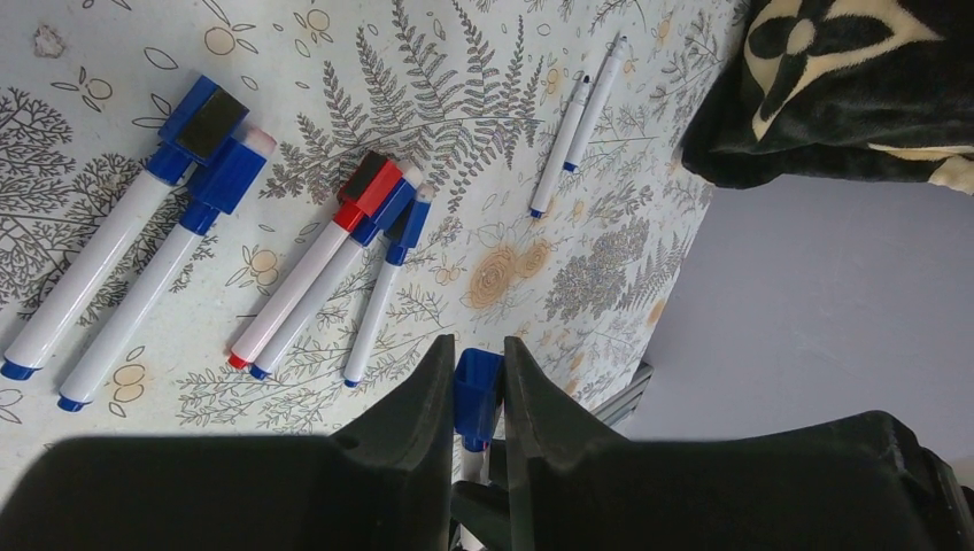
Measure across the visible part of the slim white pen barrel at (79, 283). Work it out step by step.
Actual size: about 6.7 cm
Edges: (19, 364), (158, 179)
Size in the image = sqrt((158 - 19)^2 + (364 - 179)^2) = 231 px
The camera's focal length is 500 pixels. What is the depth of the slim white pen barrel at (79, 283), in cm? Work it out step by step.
Distance = focal length * actual size / size in the image = 500 * 6.7 / 231 = 14.5 cm
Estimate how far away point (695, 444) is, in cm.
3.3
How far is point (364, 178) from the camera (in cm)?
20.1
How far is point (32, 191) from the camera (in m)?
0.134
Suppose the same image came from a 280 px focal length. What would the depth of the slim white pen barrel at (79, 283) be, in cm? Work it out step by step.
Distance = focal length * actual size / size in the image = 280 * 6.7 / 231 = 8.1 cm
